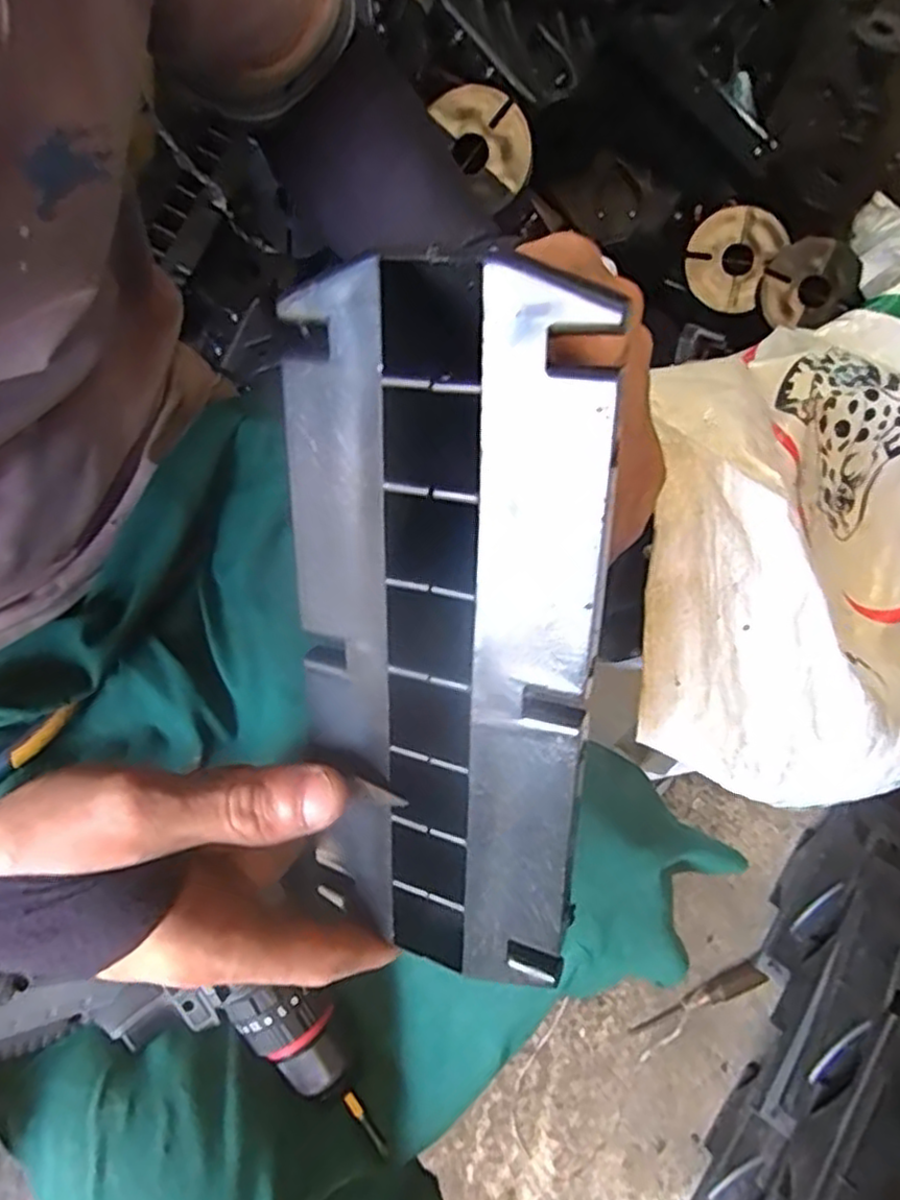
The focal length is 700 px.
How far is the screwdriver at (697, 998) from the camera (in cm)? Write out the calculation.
Edges: (629, 1031), (762, 971)
True size parallel to the image plane ≈ 15.1 cm
Apparent size = √((762 − 629)² + (1031 − 971)²) = 146 px
Depth = focal length × true size ÷ apparent size = 700 × 15.1 ÷ 146 = 72.4 cm
